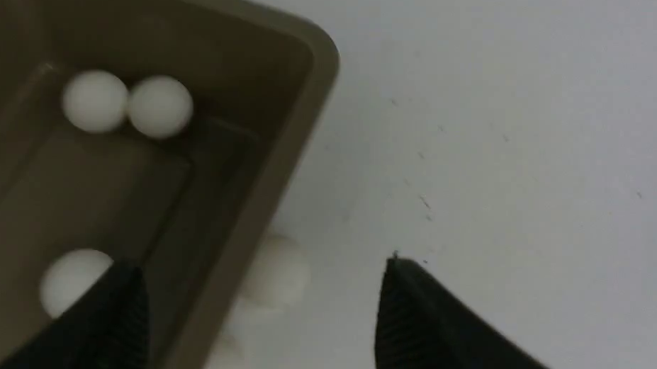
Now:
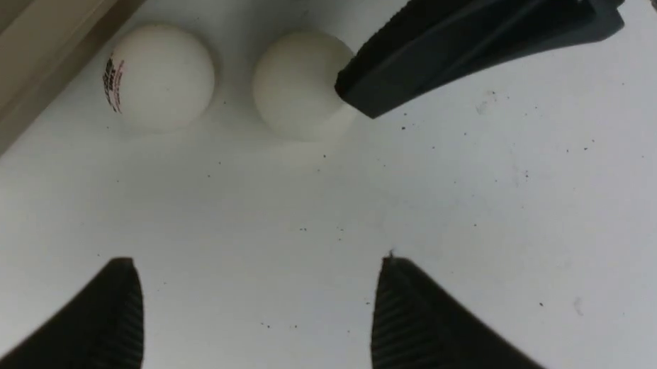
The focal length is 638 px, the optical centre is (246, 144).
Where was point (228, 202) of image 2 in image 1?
out of view
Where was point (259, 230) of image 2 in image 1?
out of view
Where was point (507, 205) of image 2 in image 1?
out of view
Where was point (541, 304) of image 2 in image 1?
out of view
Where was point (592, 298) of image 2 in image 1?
out of view
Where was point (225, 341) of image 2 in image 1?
out of view
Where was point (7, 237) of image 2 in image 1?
out of view
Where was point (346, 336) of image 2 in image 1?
out of view
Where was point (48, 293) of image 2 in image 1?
out of view
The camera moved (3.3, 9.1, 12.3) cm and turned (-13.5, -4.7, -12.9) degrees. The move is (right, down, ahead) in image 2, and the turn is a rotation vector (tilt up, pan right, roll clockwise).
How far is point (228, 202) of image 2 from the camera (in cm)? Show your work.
Same point in image 1: out of view, so can't triangulate
Estimated depth ≈ 24.3 cm
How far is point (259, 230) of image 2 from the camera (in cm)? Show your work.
Same point in image 1: out of view, so can't triangulate
Estimated depth ≈ 24.0 cm
